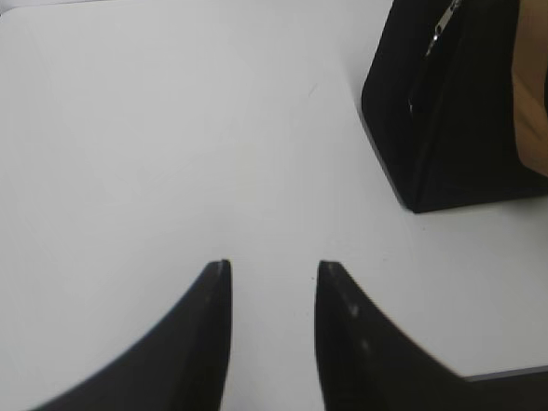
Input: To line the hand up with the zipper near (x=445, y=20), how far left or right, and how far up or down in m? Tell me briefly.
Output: Roughly 0.124 m right and 0.061 m up.
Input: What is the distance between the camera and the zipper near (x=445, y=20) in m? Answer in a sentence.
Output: I'd say 0.328 m.
